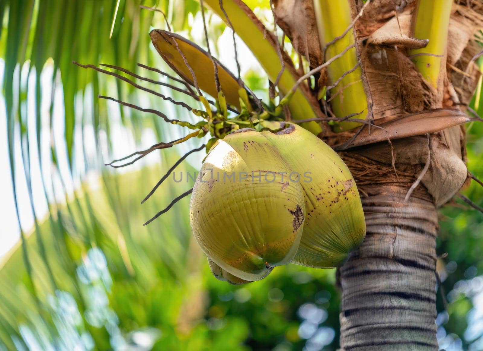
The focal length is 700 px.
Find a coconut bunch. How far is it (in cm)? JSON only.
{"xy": [254, 169], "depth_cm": 100.4}
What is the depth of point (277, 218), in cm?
98.6
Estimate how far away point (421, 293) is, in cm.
112.5
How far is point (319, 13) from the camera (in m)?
1.251
